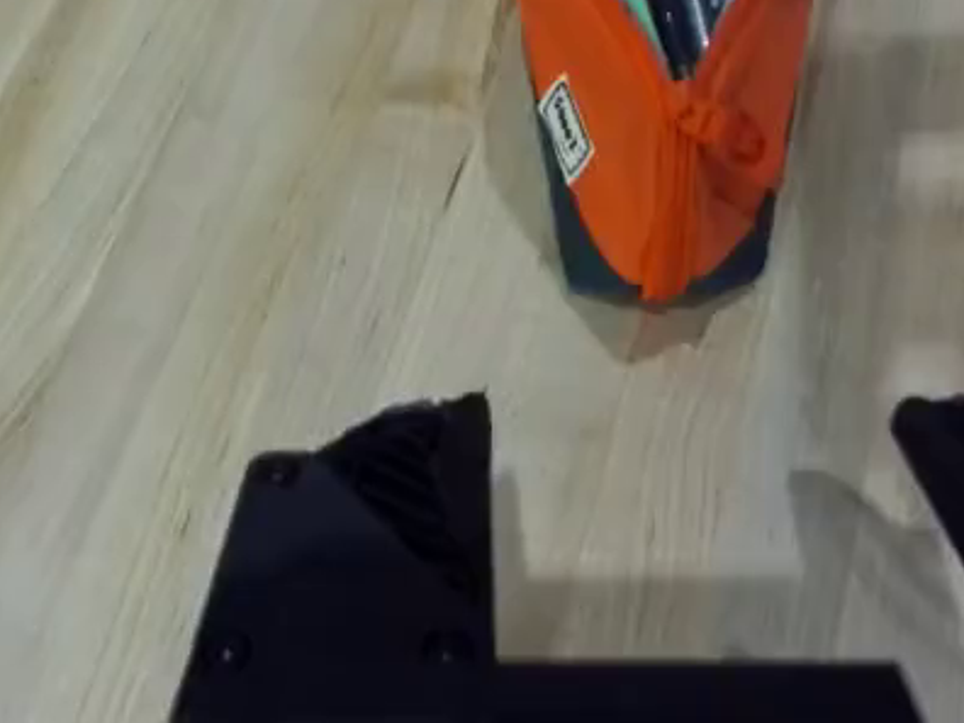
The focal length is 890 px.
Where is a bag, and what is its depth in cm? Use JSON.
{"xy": [665, 147], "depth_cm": 27.9}
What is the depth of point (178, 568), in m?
0.334
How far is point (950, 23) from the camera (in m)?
0.375
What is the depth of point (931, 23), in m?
0.377
